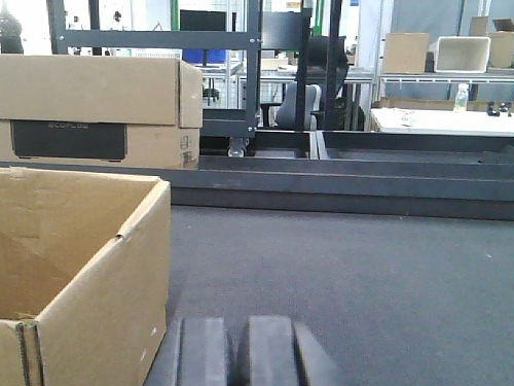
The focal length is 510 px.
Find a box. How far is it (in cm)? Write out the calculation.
Pixel: (62, 109)
Edges: (76, 163), (78, 56)
Apparent span = √((78 - 76)² + (163 - 56)²) = 107 px
Actual span ≈ 21.8 cm
Distance = focal length · actual span / apparent span = 510 · 21.8 / 107 = 103.9 cm
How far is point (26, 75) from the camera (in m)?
1.03
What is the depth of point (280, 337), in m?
0.10
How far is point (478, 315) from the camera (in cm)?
66.1
